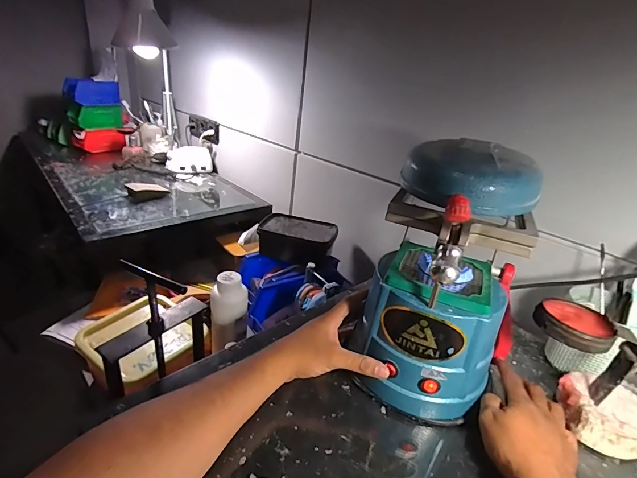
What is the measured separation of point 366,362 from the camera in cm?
41.6

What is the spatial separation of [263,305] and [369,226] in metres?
0.326

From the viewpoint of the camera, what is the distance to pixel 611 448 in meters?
0.410

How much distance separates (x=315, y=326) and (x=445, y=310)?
15.4 centimetres

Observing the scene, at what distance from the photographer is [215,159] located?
125.8 centimetres

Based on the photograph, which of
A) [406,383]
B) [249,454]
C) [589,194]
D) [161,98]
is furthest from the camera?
[161,98]

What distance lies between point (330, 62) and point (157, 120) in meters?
0.764

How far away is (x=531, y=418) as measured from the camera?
1.260 ft

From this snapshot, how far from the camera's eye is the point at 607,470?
0.403 m

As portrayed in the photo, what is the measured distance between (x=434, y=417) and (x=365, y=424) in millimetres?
82

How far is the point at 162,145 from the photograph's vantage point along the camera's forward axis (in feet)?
4.069

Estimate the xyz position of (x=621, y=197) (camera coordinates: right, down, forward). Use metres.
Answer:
(0.585, -0.080, 0.731)

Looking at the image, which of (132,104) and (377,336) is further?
(132,104)

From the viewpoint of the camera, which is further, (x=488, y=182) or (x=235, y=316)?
(x=235, y=316)

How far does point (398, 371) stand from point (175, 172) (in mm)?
1000

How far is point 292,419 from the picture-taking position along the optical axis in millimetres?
407

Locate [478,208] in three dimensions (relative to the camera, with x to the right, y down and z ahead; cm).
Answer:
(14.0, -2.7, 32.4)

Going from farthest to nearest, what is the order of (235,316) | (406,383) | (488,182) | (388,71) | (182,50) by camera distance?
1. (182,50)
2. (388,71)
3. (235,316)
4. (406,383)
5. (488,182)

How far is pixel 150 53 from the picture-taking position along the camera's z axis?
859mm

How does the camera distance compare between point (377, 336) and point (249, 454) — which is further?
point (377, 336)

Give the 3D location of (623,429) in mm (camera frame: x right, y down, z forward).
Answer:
(328, 206, 407)

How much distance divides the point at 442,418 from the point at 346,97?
2.588 ft

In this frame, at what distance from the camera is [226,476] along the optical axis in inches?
13.39
